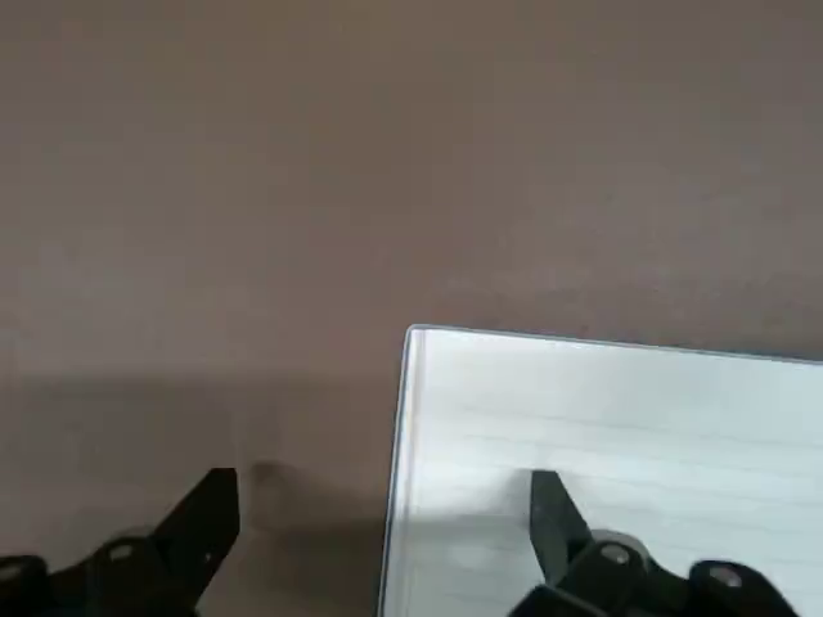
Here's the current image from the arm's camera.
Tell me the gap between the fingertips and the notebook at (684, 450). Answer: Roughly 4 inches.
